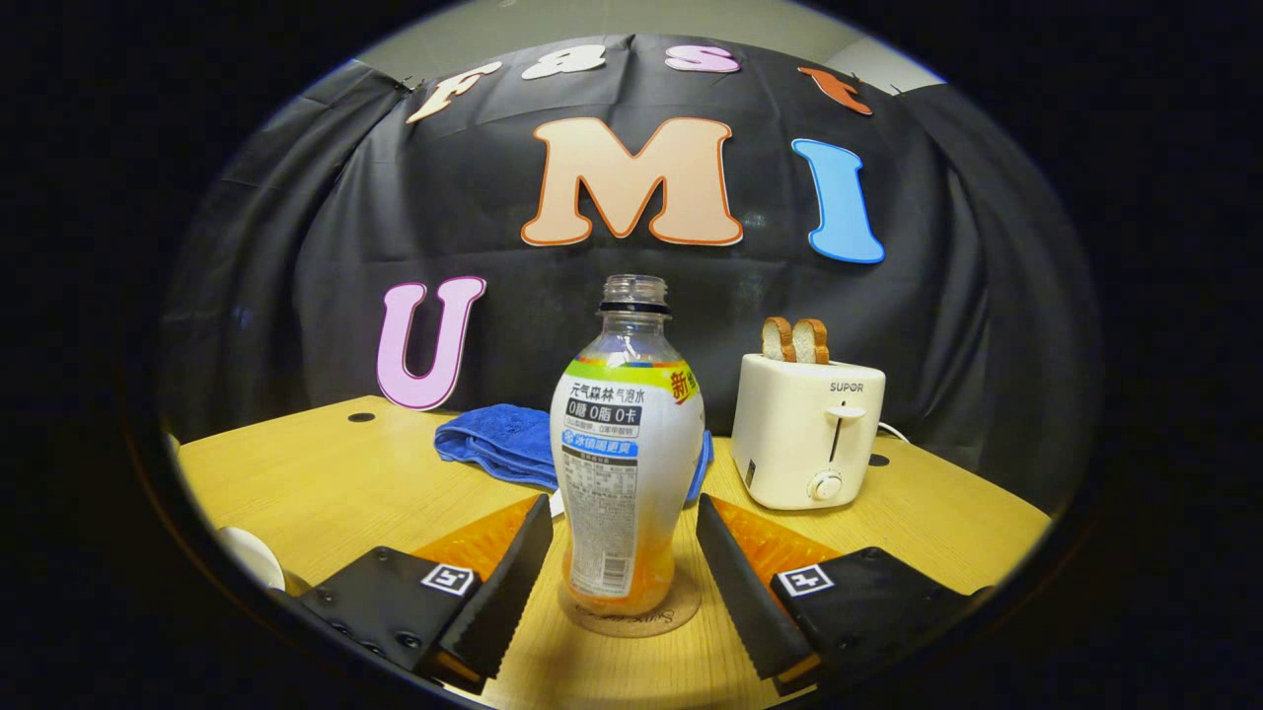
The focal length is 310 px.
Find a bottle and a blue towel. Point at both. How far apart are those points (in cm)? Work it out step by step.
Bottle: at (629, 412), depth ≈ 10.3 cm
Blue towel: at (493, 437), depth ≈ 38.1 cm
Difference across the image ≈ 20.8 cm
Depth difference = 38.1 − 10.3 = 27.8 cm
Straight-line distance = √(difference across the image² + depth difference²) = √(20.8² + 27.8²) = 34.7 cm
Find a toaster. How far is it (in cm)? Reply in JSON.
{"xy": [809, 405], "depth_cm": 24.8}
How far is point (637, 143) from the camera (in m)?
0.45
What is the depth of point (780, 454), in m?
0.27
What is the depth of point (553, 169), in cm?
47.1
